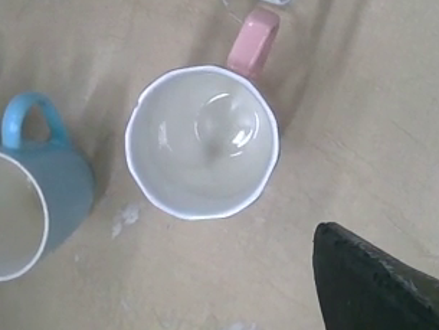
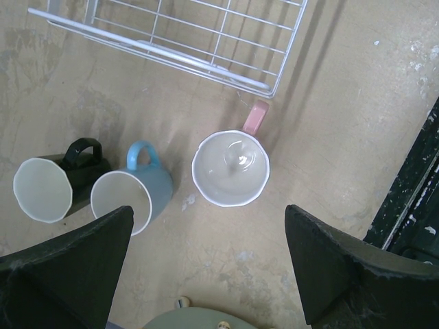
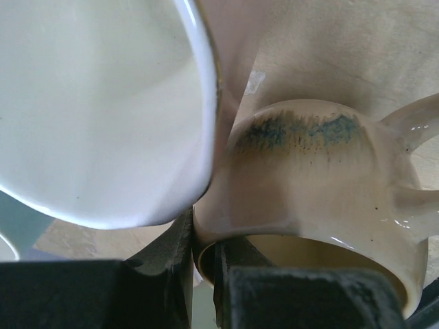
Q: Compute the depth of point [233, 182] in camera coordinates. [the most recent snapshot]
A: 3.8 inches
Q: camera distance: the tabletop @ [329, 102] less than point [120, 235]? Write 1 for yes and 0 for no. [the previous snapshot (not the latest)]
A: 0
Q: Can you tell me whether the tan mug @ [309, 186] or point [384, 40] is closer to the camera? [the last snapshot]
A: the tan mug @ [309, 186]
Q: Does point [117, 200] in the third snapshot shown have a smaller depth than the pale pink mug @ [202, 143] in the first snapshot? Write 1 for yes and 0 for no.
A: 1
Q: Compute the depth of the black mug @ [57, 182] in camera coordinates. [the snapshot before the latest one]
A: 12.8 inches
